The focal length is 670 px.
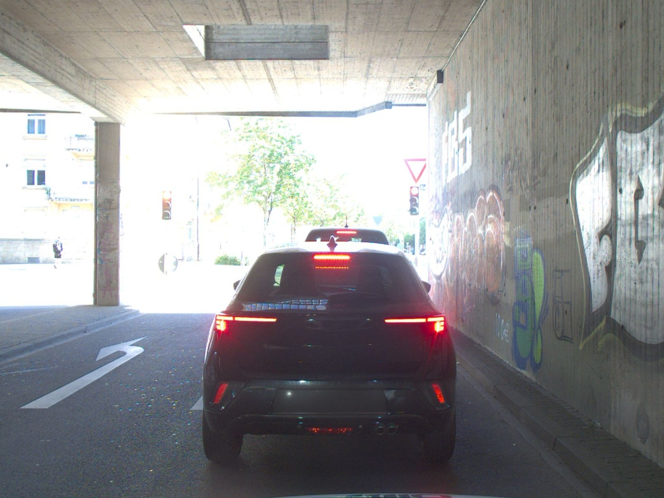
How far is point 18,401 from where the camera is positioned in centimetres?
662

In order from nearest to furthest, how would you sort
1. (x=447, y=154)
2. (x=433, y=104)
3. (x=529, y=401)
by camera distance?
(x=529, y=401)
(x=447, y=154)
(x=433, y=104)

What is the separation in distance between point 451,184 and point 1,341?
793cm

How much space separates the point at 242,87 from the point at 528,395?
1021cm

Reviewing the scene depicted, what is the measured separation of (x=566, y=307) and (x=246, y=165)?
49670 mm

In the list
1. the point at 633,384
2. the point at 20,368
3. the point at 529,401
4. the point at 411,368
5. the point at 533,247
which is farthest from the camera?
the point at 20,368

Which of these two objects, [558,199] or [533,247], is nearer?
[558,199]

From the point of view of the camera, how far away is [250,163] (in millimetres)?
53227

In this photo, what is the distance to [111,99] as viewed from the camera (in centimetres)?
1494

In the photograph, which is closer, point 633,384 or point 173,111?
point 633,384

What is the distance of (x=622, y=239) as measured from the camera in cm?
511

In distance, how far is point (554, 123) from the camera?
6.69 metres

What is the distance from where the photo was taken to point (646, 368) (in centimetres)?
473

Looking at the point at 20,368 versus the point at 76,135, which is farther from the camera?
the point at 76,135

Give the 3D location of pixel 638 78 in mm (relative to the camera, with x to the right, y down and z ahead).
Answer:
(2257, -1198, 4828)

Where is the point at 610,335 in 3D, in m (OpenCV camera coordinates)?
(2.25, 0.67, 5.33)

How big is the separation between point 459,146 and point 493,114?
2.58m

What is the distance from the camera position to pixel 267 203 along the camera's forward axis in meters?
58.7

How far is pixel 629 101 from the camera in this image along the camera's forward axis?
5.00m

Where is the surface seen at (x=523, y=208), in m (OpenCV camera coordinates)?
(2.25, -0.45, 7.80)

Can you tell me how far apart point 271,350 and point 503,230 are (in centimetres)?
518

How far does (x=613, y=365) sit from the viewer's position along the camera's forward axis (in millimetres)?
5282

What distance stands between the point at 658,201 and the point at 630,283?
2.39 feet
